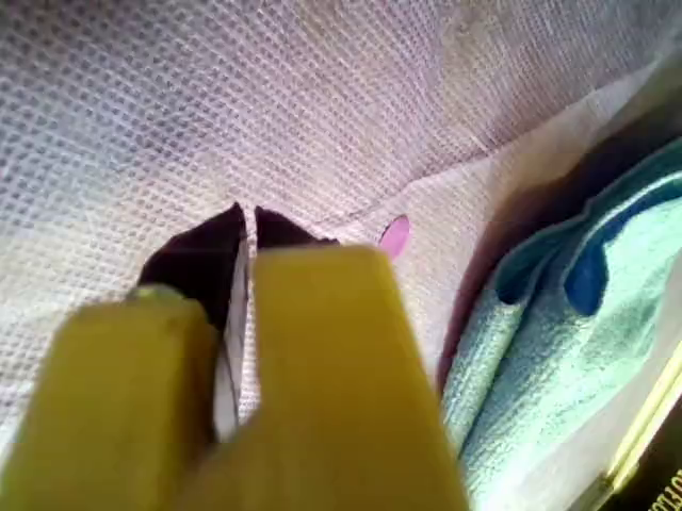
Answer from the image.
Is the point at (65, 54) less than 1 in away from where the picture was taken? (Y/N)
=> N
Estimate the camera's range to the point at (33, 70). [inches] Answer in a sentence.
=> The point at (33, 70) is at a depth of 2.8 in.
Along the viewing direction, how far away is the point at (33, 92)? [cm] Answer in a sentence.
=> The point at (33, 92) lies at roughly 7.1 cm from the camera.
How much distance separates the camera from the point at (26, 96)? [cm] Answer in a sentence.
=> The point at (26, 96) lies at roughly 7.1 cm from the camera.
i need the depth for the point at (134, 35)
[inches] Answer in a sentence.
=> The point at (134, 35) lies at roughly 2.9 in from the camera.
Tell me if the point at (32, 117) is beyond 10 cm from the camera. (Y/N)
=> N
